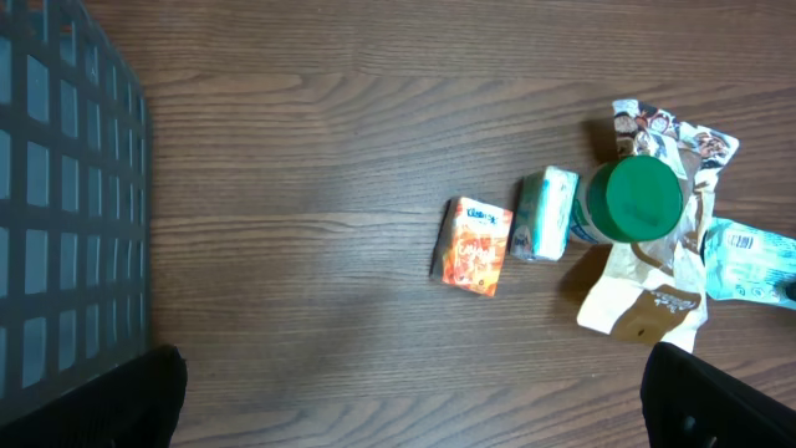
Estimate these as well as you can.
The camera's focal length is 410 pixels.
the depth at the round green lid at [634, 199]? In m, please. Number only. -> 0.299
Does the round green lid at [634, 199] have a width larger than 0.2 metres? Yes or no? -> no
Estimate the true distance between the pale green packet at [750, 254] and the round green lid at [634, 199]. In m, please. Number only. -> 0.187
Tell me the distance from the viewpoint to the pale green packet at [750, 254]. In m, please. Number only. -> 0.382
